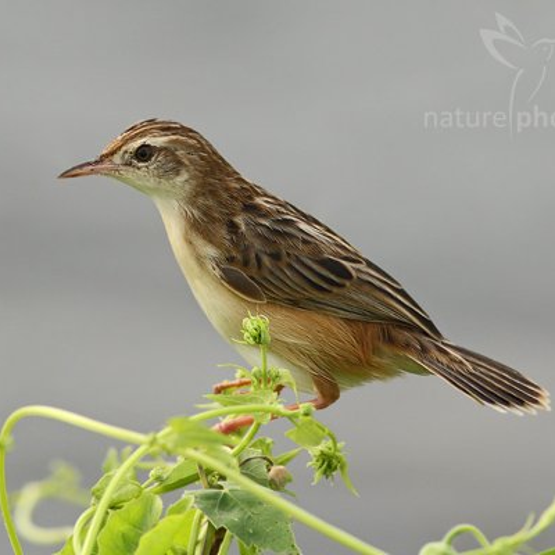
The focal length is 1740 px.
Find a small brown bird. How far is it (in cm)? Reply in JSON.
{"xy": [293, 278], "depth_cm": 31.8}
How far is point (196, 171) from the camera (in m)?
0.325
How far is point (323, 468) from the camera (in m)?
0.192
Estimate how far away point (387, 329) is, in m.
0.319
